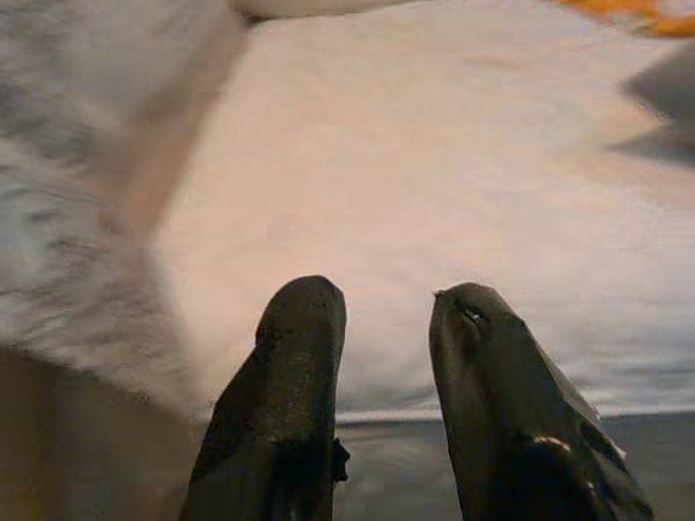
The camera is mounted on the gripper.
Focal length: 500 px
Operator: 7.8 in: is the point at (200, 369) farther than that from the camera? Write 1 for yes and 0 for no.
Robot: 1
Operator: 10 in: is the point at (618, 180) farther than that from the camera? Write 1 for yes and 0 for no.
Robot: 1
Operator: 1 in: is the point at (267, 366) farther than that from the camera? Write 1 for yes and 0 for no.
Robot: 1
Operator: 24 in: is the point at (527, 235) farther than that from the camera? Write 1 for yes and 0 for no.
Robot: 0
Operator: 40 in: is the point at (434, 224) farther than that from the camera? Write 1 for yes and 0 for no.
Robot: 0
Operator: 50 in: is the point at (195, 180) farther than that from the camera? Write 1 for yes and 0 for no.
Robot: 0
